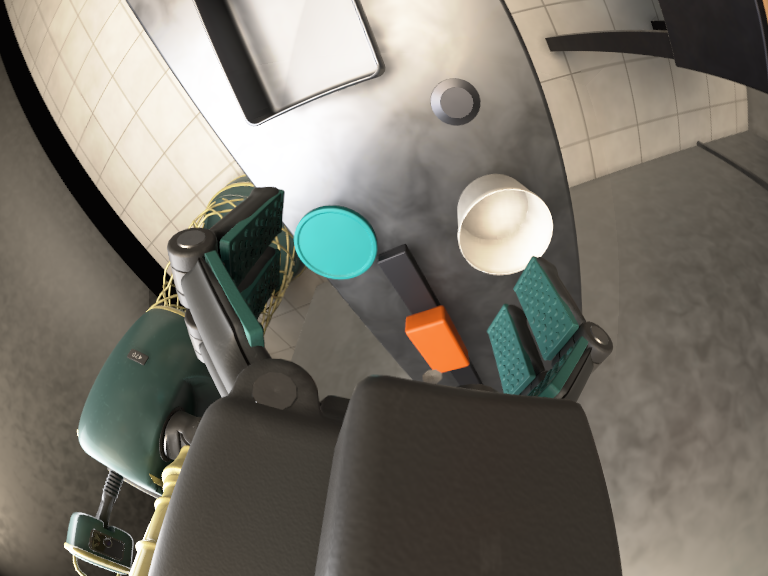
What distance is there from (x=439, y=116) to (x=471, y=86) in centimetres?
4.6

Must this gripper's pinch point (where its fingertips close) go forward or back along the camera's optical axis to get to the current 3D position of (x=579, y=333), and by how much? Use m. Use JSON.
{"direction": "back", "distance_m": 0.046}

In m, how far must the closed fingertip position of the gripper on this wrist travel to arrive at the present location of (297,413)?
0.097

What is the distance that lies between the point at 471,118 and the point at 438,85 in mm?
47

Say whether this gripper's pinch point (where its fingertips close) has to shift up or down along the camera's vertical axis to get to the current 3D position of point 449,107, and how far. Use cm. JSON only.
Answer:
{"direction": "up", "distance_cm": 16.5}

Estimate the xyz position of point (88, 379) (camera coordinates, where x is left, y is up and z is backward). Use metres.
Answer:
(1.860, -0.576, -1.160)

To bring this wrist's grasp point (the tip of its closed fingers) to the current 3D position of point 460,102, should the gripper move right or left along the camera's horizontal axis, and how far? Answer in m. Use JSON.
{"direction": "right", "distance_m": 0.066}

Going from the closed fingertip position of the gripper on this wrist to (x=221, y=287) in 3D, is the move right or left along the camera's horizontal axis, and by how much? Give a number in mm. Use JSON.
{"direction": "left", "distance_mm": 47}

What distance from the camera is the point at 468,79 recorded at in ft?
0.774

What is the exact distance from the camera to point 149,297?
5.868ft

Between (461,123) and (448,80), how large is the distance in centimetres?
4.7

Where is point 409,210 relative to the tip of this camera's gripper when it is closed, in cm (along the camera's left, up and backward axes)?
(-2.2, 8.2, -20.5)

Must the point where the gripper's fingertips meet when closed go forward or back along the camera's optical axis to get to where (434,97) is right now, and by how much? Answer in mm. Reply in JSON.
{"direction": "forward", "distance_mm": 112}

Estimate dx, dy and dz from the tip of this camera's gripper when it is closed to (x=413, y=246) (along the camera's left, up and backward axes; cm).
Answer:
(-3.0, 4.3, -23.8)

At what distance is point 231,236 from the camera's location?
8.2 cm

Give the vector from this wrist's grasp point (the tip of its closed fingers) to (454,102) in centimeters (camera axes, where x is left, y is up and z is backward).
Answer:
(-6.0, 16.9, -10.8)

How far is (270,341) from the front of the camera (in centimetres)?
204.3

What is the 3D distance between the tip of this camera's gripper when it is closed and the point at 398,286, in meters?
0.260

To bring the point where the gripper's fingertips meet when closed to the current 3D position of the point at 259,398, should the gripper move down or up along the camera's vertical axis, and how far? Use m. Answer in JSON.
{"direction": "down", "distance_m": 0.028}

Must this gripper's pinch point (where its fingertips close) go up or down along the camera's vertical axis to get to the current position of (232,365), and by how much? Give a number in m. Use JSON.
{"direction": "down", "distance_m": 0.025}
